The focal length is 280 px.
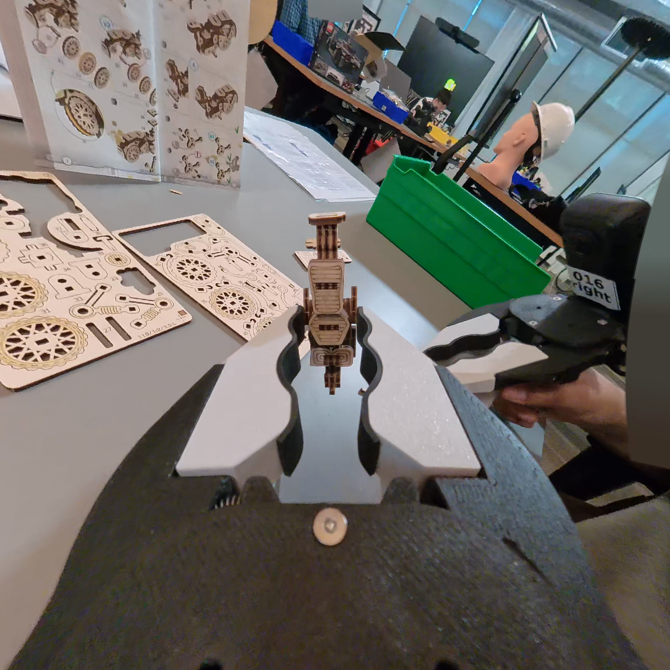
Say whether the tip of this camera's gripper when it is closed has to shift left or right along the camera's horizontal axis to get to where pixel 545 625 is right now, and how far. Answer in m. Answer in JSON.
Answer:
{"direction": "right", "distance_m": 0.030}

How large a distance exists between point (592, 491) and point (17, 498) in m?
0.553

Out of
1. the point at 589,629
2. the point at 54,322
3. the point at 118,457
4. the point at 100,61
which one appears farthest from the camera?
the point at 100,61

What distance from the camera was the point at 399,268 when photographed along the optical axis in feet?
1.370

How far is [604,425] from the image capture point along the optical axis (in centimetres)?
24.2

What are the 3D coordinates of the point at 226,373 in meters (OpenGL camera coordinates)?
(-0.035, -0.012, -0.090)

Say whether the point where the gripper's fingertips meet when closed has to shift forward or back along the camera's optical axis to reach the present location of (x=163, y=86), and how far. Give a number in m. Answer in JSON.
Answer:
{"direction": "forward", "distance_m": 0.092}

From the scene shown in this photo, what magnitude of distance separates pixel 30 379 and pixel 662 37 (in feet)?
11.816

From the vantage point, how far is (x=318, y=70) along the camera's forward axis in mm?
1925

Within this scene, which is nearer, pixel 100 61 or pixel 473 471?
pixel 473 471

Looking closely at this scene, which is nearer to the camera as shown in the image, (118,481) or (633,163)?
(118,481)

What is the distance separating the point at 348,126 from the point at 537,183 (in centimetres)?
284.0

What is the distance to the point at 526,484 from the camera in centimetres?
6.1

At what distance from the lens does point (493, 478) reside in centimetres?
6.2

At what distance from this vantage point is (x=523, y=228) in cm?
146.8

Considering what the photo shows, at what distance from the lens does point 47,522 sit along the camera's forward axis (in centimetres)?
10.6

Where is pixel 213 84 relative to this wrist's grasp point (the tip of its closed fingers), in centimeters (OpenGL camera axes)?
(-11.8, 22.7, -11.8)

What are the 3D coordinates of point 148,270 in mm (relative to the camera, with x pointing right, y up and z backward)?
(-134, 46, -202)

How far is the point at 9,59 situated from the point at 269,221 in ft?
0.666

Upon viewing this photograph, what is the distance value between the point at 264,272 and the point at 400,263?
0.244m

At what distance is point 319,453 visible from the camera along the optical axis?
0.576 ft

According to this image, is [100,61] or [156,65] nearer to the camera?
[100,61]

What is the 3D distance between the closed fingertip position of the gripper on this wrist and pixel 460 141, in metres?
3.568

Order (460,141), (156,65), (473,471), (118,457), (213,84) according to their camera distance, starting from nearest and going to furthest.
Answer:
(473,471) → (118,457) → (156,65) → (213,84) → (460,141)

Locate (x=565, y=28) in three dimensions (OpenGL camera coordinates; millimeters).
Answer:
(3711, 4928, -4519)

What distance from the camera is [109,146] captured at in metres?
0.229

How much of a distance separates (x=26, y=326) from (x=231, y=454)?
6.14 inches
